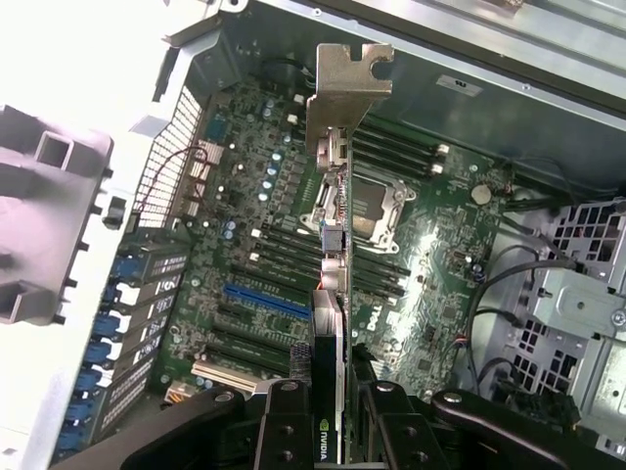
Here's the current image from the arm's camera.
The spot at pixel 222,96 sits 342 mm from the camera.
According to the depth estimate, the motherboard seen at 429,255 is 385 mm from the camera.
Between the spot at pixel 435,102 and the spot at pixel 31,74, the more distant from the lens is the spot at pixel 31,74.
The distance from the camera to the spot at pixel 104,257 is 228 mm.
